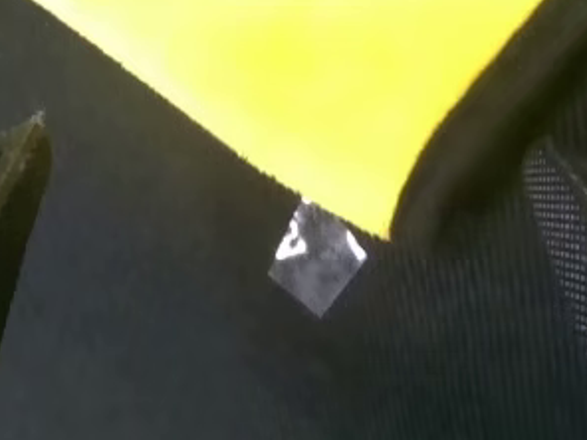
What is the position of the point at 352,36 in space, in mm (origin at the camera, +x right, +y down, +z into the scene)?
(11, -36, 126)

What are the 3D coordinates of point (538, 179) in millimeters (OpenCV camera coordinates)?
(44, -8, 121)

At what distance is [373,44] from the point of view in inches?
4.92

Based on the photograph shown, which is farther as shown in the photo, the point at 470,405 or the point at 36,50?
the point at 36,50

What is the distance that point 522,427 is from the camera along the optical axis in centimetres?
15.0

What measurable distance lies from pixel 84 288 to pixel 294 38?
110mm

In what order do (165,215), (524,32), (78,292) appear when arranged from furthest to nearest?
1. (78,292)
2. (165,215)
3. (524,32)

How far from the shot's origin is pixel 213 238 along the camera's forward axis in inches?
6.65

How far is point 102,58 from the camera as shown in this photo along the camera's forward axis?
0.166m

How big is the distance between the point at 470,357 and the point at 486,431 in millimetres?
19

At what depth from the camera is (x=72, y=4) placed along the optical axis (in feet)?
0.483

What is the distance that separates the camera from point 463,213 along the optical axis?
13.9 centimetres

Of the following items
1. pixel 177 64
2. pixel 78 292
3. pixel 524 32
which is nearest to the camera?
pixel 524 32

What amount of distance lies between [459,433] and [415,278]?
39mm

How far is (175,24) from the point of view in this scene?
0.139m

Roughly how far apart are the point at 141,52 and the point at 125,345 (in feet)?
0.311

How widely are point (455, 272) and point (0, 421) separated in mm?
187

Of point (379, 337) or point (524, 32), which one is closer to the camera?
point (524, 32)

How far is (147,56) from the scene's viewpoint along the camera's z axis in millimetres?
144

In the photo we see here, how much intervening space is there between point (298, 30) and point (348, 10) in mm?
11

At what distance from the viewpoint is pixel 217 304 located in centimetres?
17.6

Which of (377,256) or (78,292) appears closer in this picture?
(377,256)

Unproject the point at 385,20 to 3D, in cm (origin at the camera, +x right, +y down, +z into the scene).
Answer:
(1.7, -3.8, 12.3)
